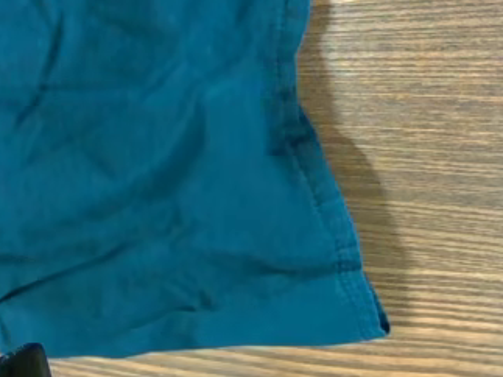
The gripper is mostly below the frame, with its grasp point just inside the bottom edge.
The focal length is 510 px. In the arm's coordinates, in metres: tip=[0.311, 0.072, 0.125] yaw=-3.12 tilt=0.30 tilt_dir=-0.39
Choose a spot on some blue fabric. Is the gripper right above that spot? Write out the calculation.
Blue fabric: pixel (77, 197)
Going straight down, the gripper lands at: (392, 172)
Gap right in the picture: about -0.168 m
Gap up in the picture: about -0.027 m
Picture right, in the arm's axes = (cos(yaw), sin(yaw)) = (cos(-3.12), sin(-3.12)) = (-1.000, -0.022)
Picture up, in the arm's axes = (-sin(yaw), cos(yaw)) = (0.022, -1.000)
Move = gap right * picture right + gap up * picture up = -0.168 * (-1.000, -0.022) + (-0.027) * (0.022, -1.000) = (0.167, 0.031) m
Target = tip + move = (0.311, 0.072) + (0.167, 0.031) = (0.478, 0.103) m
Distance to move = sqrt(0.167^2 + 0.031^2) = 0.170 m
Lined up (within 0.02 m)? 0.170 >= 0.02, so no
